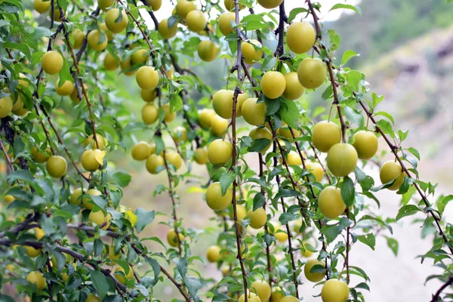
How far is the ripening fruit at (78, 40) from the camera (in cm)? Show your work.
Opposite edges: (78, 28), (78, 49)
Real size: about 3.4 cm
Apparent size = 49 - 28 = 21 px
Focal length: about 410 px
Distance from the camera = focal length * real size / apparent size = 410 * 3.4 / 21 = 66.4 cm
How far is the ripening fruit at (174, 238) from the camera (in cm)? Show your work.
Opposite edges: (168, 231), (184, 240)
Real size: about 3.2 cm
Apparent size = sqrt((184 - 168)^2 + (240 - 231)^2) = 18 px
Distance from the camera = focal length * real size / apparent size = 410 * 3.2 / 18 = 72.9 cm
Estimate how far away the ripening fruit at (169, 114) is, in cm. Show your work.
Opposite edges: (168, 103), (168, 122)
Real size: about 3.4 cm
Apparent size = 122 - 103 = 19 px
Distance from the camera = focal length * real size / apparent size = 410 * 3.4 / 19 = 73.4 cm
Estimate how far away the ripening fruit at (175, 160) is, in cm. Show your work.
Opposite edges: (166, 151), (181, 165)
Real size: about 3.8 cm
Apparent size = sqrt((181 - 166)^2 + (165 - 151)^2) = 21 px
Distance from the camera = focal length * real size / apparent size = 410 * 3.8 / 21 = 74.2 cm
